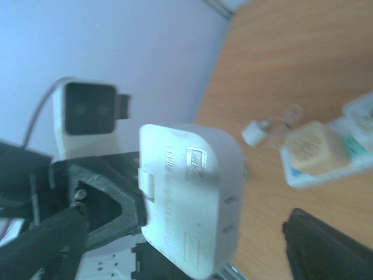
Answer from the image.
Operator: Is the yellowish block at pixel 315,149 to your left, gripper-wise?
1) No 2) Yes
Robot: 1)
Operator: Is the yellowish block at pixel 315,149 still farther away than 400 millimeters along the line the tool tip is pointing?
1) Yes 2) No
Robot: 2)
